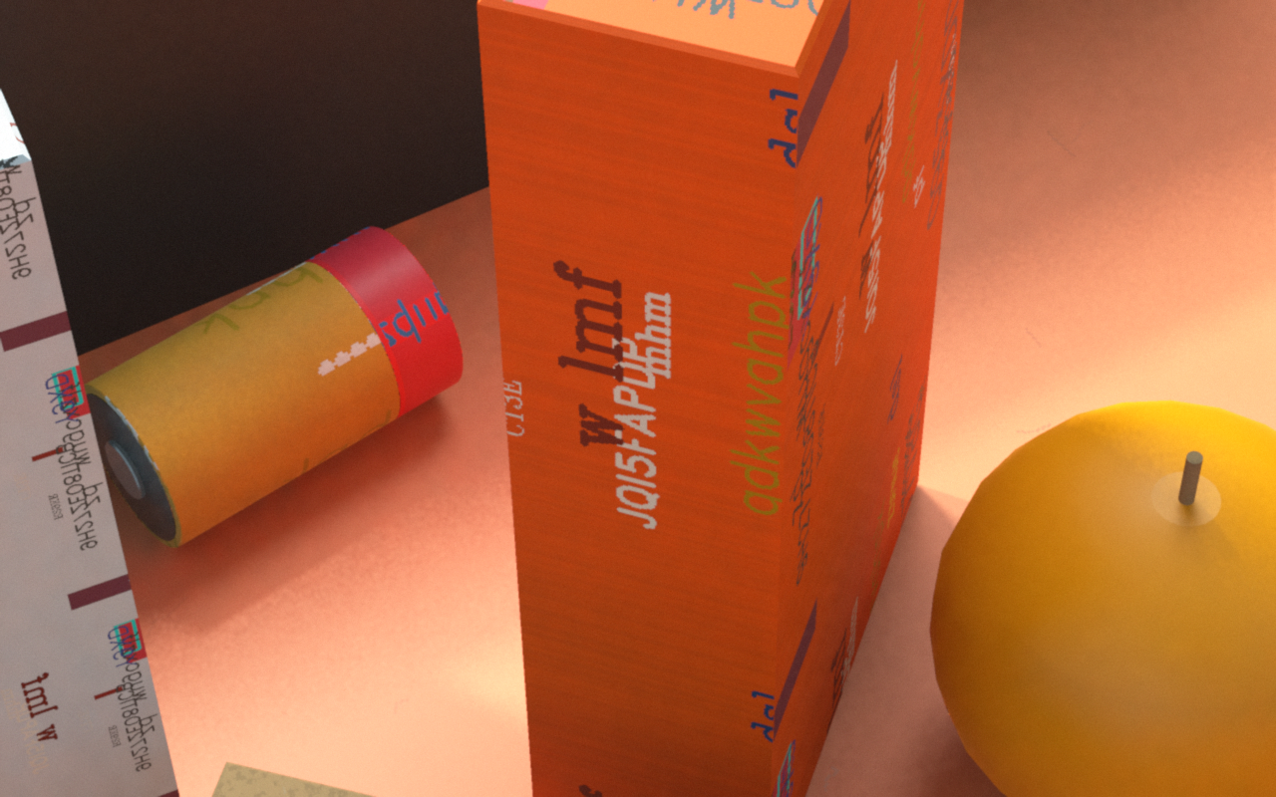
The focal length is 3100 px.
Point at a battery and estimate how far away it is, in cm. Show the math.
Position in the image: (273, 385)
Edge pixels: (229, 303), (318, 463)
Size in pixels = sqrt((318 - 229)**2 + (463 - 303)**2) = 183 px
Physical size ~ 3.2 cm
Depth = focal length * physical size / size in pixels = 3100 * 3.2 / 183 = 54.2 cm
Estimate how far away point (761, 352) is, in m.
0.399
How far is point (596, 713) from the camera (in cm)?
47.8
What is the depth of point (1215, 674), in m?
0.463
